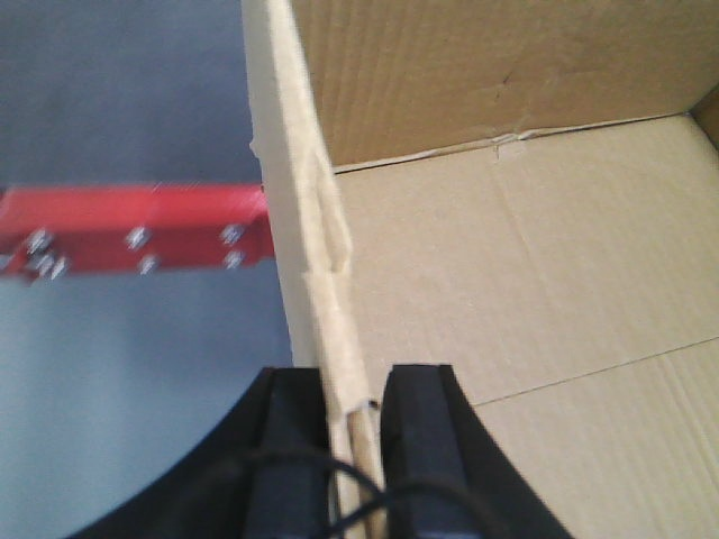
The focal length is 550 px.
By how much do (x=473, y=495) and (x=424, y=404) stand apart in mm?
21

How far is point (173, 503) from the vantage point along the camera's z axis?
67 mm

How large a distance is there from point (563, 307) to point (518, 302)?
0.025 meters

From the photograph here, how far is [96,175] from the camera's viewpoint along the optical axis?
1.718 ft

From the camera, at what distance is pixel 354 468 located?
0.261 feet

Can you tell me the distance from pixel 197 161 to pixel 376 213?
0.936 ft

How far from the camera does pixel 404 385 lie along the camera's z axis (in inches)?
3.68

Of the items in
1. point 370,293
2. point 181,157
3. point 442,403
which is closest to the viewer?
point 442,403

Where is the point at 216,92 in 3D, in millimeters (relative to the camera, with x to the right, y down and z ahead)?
(-139, -165, 595)

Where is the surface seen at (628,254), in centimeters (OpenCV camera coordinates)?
(16.7, 0.5, 32.8)

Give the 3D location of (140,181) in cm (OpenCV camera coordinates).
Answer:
(-19.5, -6.2, 52.7)

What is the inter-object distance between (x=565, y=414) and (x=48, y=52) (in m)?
0.603

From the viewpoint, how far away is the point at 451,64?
0.892 ft

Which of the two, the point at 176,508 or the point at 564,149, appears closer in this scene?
the point at 176,508

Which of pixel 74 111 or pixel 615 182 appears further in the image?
pixel 74 111

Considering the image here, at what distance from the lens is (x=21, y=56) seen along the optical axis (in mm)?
582

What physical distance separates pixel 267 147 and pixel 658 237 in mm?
283

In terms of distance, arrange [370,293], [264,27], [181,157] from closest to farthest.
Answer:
[264,27]
[370,293]
[181,157]

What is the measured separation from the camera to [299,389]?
0.095 metres

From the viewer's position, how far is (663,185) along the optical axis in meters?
0.354

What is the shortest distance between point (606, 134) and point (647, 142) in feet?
0.107

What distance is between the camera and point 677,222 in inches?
13.58

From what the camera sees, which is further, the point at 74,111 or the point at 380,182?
the point at 74,111
